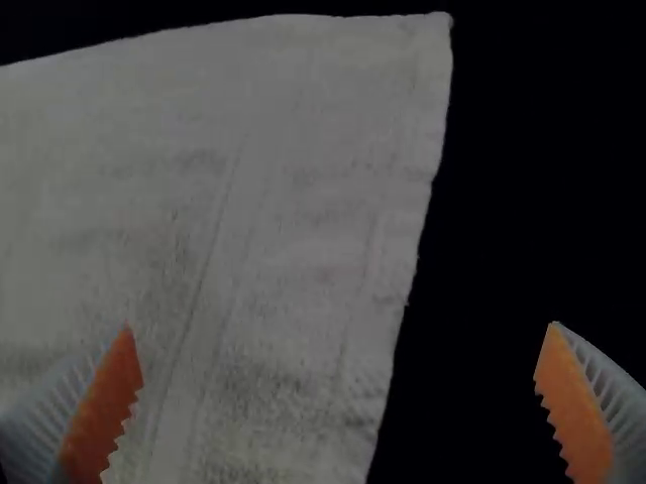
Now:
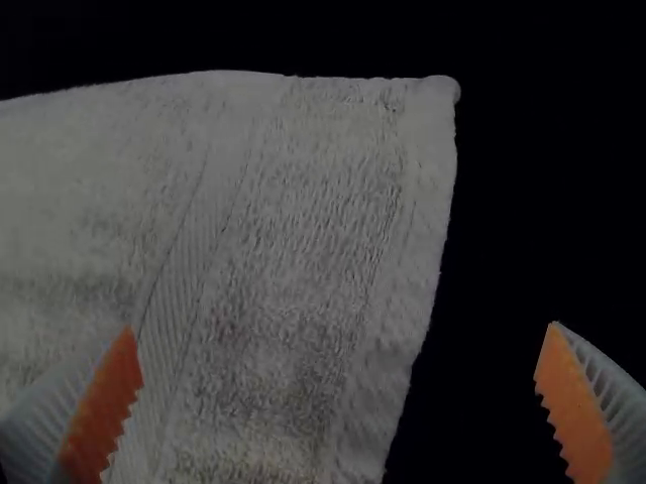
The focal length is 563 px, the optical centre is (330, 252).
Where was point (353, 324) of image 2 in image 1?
[388, 161]
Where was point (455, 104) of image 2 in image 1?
[451, 29]
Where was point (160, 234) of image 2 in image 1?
[242, 119]
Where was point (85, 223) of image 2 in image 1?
[176, 120]
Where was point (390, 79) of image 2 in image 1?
[404, 16]
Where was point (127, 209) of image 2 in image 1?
[213, 106]
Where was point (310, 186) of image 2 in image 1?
[353, 80]
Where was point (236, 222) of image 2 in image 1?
[301, 106]
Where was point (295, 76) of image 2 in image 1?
[338, 16]
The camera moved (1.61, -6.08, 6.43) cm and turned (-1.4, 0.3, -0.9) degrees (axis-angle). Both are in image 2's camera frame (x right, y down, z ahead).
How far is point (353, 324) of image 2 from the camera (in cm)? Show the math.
Same point in image 1: (388, 161)
Lens distortion: small
With the camera's turn undone = (388, 161) rotated by (1.4, -0.3, 0.9) degrees = (387, 148)
Disparity in y = 148 - 324 = -176 px
Pixels from centre = 148 - 252 = -104 px
Depth = (focal length * move down - pixels from centre * move ahead) / disparity = (563 * (-6.08) - (-104) * 6.43) / (-176) = (-3423.04 - (-668.72)) / (-176) = -2754.32 / (-176) = 15.6 cm
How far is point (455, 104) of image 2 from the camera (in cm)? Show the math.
Same point in image 1: (451, 29)
Lens distortion: too large to triangulate
Depth by eye: about 16.7 cm
